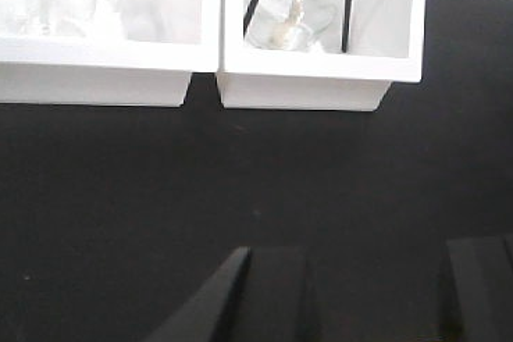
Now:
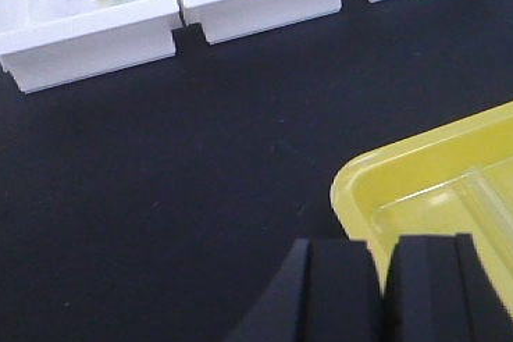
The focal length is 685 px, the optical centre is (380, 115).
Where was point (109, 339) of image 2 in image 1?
out of view
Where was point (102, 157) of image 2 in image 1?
out of view
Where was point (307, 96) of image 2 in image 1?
[82, 240]
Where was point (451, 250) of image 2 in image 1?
on the gripper
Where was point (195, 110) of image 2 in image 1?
out of view
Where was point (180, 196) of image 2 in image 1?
out of view
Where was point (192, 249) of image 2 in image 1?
out of view
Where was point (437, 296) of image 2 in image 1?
on the gripper
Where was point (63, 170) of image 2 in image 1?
out of view
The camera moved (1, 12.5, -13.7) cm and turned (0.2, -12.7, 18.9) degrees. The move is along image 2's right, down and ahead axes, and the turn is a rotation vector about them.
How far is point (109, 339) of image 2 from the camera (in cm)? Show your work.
Same point in image 1: out of view, so can't triangulate
Depth ≈ 38.9 cm
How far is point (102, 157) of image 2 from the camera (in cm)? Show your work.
Same point in image 1: out of view, so can't triangulate
Depth ≈ 51.3 cm
